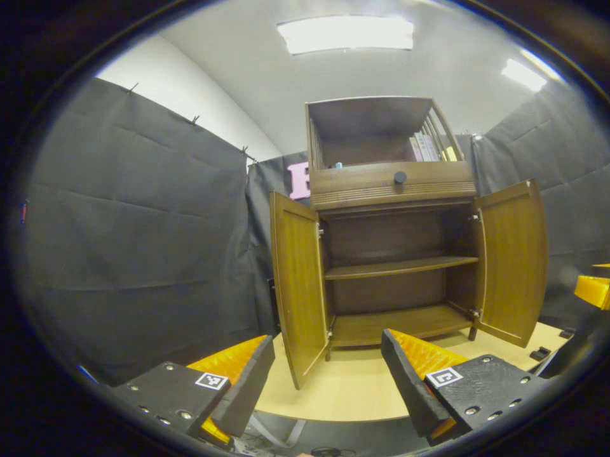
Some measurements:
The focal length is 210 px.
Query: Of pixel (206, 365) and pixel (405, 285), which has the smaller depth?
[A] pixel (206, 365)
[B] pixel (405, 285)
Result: A
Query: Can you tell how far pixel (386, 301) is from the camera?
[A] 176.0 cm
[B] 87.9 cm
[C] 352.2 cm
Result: B
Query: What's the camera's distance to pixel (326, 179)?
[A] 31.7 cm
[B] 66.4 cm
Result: B
